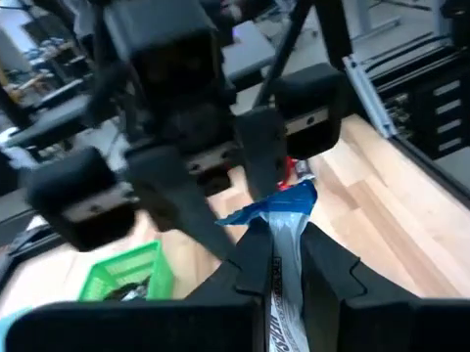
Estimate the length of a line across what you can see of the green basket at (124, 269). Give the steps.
Real size ≈ 11.2 cm
Opposite edges: (90, 271), (170, 269)
Apparent size = √((170 − 90)² + (271 − 269)²) = 80 px
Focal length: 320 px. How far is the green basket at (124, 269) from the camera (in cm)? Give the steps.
Depth = focal length × real size / apparent size = 320 × 11.2 / 80 = 44.8 cm
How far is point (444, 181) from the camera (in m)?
0.388
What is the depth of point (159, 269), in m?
0.397
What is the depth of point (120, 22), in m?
0.151
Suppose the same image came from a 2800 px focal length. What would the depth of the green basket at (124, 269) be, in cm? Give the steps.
Depth = focal length × real size / apparent size = 2800 × 11.2 / 80 = 392.0 cm
